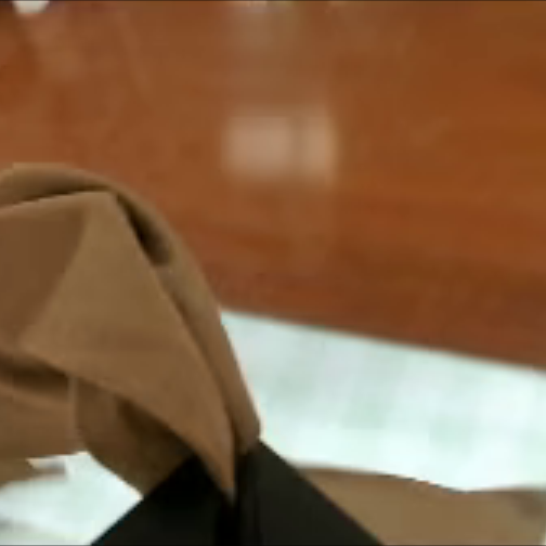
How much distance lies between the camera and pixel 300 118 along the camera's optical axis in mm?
904

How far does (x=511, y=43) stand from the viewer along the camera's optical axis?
0.922 m

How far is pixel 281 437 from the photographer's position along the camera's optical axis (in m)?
0.701

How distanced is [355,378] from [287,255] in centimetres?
15.2

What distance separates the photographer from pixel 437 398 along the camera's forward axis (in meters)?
0.707

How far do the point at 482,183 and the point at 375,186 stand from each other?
0.364ft

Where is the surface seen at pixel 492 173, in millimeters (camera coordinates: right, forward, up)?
(232, 815, 105)

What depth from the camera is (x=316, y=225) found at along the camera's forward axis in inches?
31.85

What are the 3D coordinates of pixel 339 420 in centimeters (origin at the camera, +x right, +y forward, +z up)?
(6.3, 70.5, -14.0)

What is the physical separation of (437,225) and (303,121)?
8.60 inches

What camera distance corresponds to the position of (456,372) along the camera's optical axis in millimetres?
718

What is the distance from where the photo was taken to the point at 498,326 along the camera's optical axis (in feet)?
2.338

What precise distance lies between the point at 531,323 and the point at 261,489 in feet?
1.979

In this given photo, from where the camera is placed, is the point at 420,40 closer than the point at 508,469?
No

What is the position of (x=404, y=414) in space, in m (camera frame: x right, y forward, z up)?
(0.123, 0.701, -0.133)

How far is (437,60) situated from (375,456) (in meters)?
0.501

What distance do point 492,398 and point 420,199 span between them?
227 millimetres

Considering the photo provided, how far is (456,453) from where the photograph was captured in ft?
2.217

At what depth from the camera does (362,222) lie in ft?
2.635
